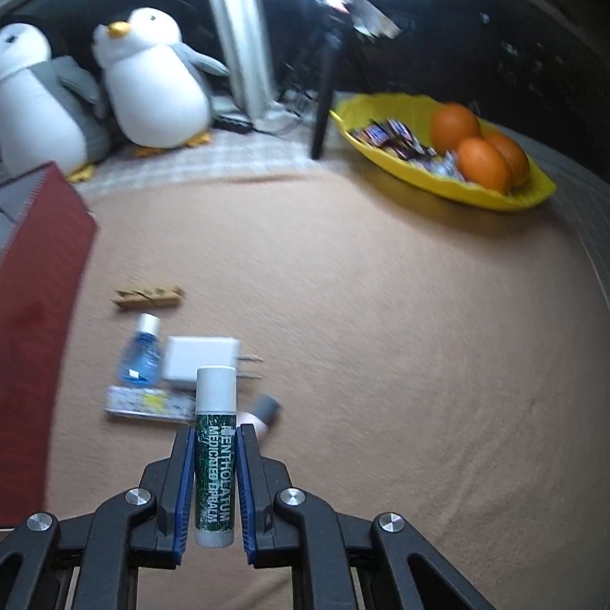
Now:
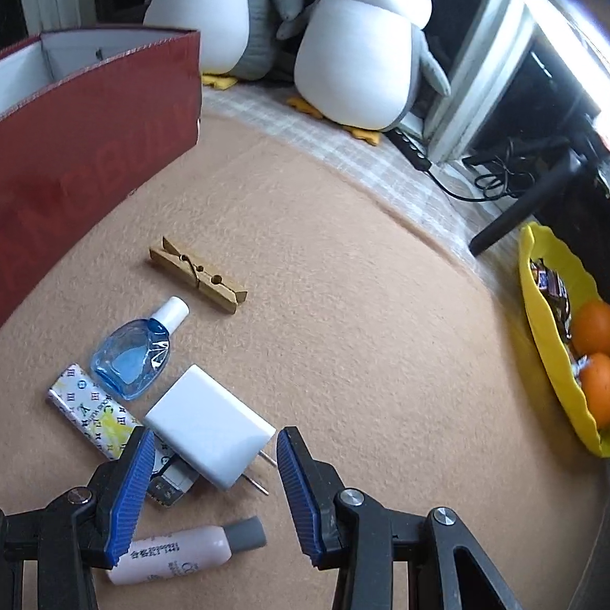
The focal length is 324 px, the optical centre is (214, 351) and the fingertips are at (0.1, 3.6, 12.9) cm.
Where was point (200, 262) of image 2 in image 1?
[145, 289]
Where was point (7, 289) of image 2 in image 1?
[46, 376]
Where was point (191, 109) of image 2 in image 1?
[80, 209]
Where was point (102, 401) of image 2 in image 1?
[140, 392]
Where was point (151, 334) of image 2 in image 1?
[144, 342]
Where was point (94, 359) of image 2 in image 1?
[121, 376]
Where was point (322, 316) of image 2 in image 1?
[231, 269]
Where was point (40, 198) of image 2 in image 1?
[34, 312]
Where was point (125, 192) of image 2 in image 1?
[77, 281]
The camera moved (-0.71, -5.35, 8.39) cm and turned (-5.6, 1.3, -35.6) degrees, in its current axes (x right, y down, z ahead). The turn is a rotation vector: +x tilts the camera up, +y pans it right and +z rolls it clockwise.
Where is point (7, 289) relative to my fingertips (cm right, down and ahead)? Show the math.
In image 1: (46, 376)
Lens distortion: too large to triangulate
Estimated depth ≈ 15.1 cm
Right of the camera ≈ -11.5 cm
Down from the camera ≈ -3.4 cm
Offset = (right, down, depth) − fingertips = (-11.5, -3.4, 15.1) − (0.1, 3.6, 12.9) = (-11.6, -7.0, 2.2) cm
Between the fingers? no
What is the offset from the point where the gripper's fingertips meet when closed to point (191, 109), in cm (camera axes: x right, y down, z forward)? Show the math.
In image 1: (80, 209)
Lens distortion: too large to triangulate
Estimated depth ≈ 18.2 cm
Right of the camera ≈ -1.7 cm
Down from the camera ≈ -17.2 cm
Offset = (right, down, depth) − fingertips = (-1.7, -17.2, 18.2) − (0.1, 3.6, 12.9) = (-1.8, -20.8, 5.3) cm
Between the fingers? no
